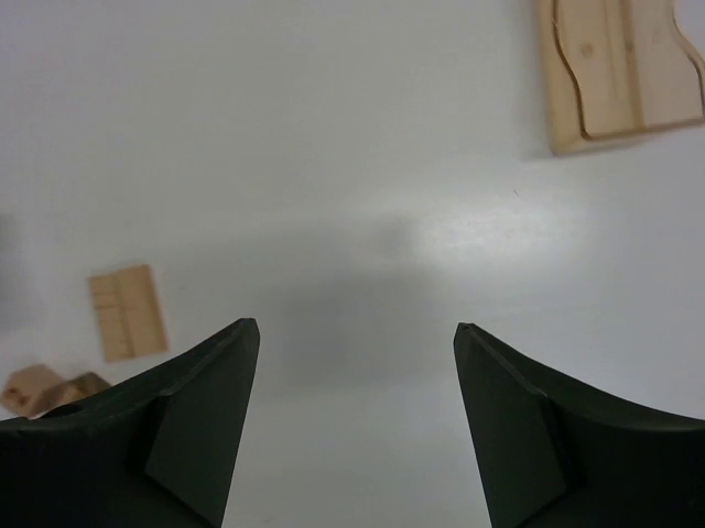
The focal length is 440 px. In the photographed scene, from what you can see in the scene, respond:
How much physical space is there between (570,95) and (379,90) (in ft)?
0.482

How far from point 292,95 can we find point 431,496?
0.354 metres

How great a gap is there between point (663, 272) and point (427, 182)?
0.200 metres

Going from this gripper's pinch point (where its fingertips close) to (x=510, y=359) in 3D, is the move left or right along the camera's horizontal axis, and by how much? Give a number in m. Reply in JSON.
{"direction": "right", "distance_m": 0.039}

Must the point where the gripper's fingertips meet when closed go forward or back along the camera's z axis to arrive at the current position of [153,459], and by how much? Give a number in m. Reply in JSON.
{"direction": "back", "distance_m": 0.074}

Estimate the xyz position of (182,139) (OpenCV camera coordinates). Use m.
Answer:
(-0.151, -0.111, 0.365)

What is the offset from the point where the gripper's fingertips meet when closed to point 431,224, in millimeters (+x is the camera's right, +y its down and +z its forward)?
(60, -58, 203)

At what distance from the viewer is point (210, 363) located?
104mm

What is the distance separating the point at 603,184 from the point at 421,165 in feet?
0.473

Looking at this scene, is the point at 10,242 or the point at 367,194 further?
the point at 10,242

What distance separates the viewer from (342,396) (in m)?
0.363

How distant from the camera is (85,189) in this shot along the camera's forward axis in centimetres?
37.4

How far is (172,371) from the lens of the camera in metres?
0.097

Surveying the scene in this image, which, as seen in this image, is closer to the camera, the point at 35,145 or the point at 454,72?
the point at 454,72

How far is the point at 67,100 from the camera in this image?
1.221 feet

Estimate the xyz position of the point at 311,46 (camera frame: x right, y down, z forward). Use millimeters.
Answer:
(-41, -183, 354)

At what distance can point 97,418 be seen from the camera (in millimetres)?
67

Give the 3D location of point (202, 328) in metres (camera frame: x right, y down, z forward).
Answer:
(-0.136, 0.051, 0.371)

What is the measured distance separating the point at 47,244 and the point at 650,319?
512mm

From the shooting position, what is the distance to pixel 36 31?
372mm

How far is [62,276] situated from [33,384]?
0.304 feet

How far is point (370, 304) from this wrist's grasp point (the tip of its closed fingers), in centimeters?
21.0

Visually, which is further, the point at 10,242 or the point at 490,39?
the point at 10,242

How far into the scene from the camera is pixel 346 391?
0.362 metres

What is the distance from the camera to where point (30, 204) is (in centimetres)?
37.9
